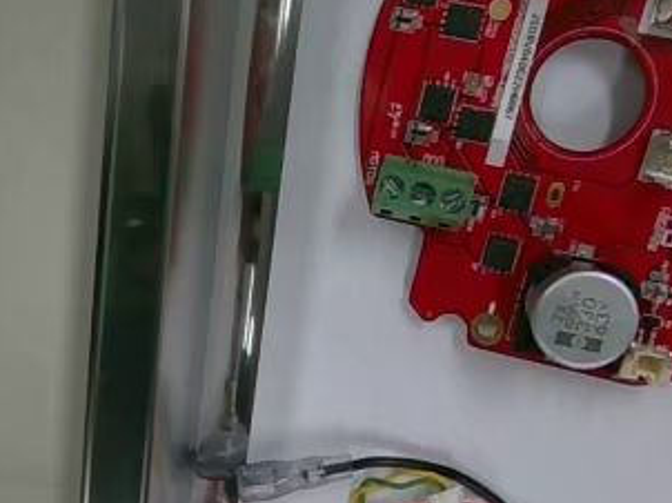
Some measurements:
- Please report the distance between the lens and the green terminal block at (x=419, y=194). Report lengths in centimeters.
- around 15.3 cm
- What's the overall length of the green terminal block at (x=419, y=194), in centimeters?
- around 1.6 cm
